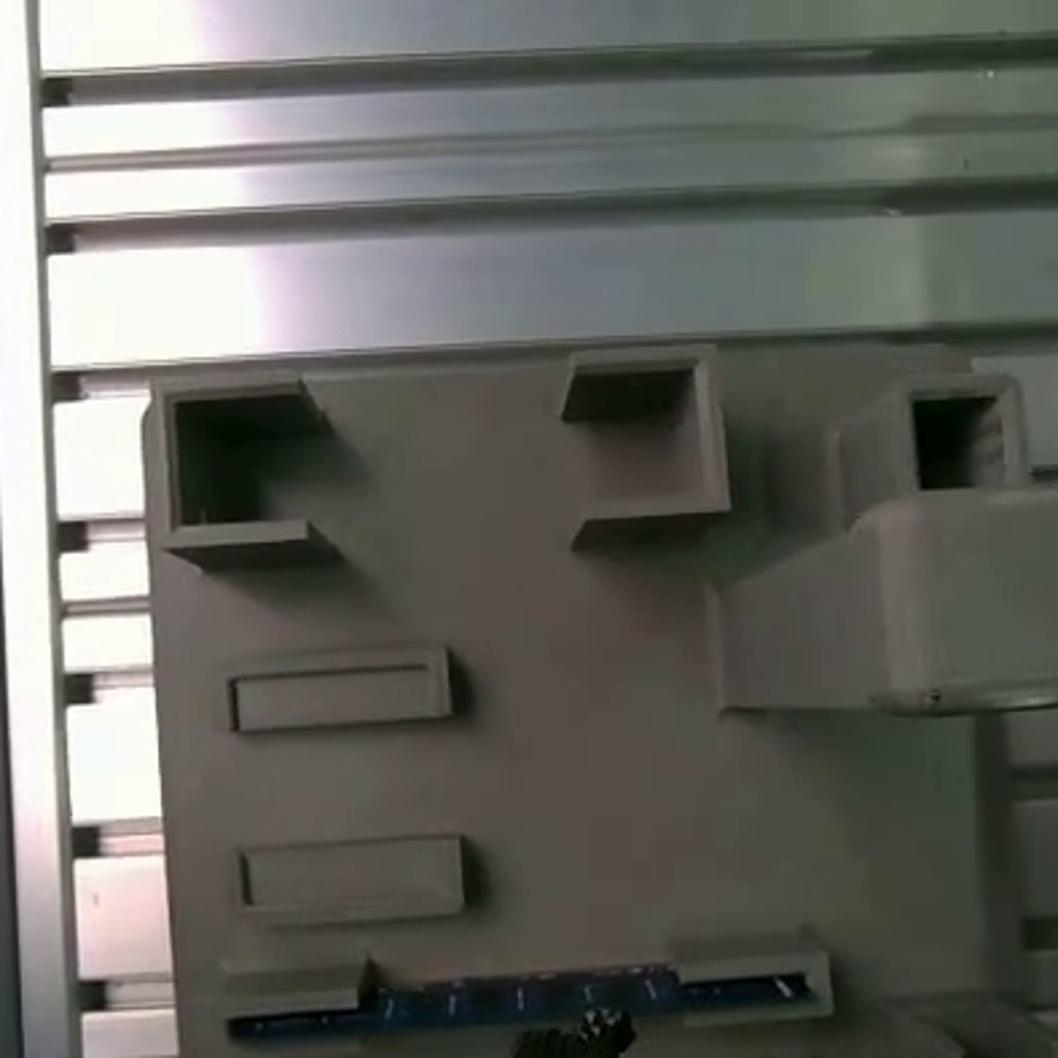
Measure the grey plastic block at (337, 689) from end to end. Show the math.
Physical size ≈ 5.4 cm
Edge pixels: (230, 698), (449, 680)
Size in the image = sqrt((449 - 230)^2 + (698 - 680)^2) = 220 px
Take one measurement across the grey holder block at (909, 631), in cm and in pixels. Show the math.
Physical size ≈ 2.8 cm
Edge pixels: (900, 497), (916, 714)
Size in the image = sqrt((916 - 900)^2 + (714 - 497)^2) = 218 px
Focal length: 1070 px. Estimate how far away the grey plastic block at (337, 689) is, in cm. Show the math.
Depth = focal length * physical size / size in the image = 1070 * 5.4 / 220 = 26.3 cm
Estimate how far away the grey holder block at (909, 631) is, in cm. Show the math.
Depth = focal length * physical size / size in the image = 1070 * 2.8 / 218 = 13.7 cm
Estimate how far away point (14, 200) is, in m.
0.280
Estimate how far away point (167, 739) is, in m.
0.270
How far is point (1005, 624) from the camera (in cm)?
13.4
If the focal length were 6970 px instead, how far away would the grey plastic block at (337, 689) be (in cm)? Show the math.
Depth = focal length * physical size / size in the image = 6970 * 5.4 / 220 = 171.1 cm
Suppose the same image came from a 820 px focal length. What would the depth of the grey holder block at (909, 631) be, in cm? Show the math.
Depth = focal length * physical size / size in the image = 820 * 2.8 / 218 = 10.5 cm
